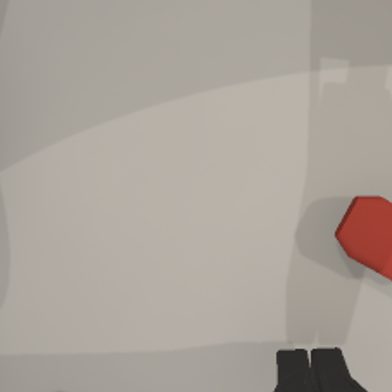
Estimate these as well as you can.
distance camera the plug seen at [387, 240]
8.4 cm
Estimate how far from the lens the spot at pixel [101, 120] is.
11.2 cm
How distant is the spot at pixel [180, 379] from the plug seen at [387, 240]?
8.3 cm
How far away from the viewer does the spot at pixel [66, 299] sit?
12.0 cm
How much is the distance from the spot at pixel [132, 104] to the spot at pixel [112, 295]?
6.2 cm
How far from the camera would you say the spot at pixel [334, 164] is?
9.5 cm
Camera distance of the spot at pixel [112, 295]?
11.5 cm
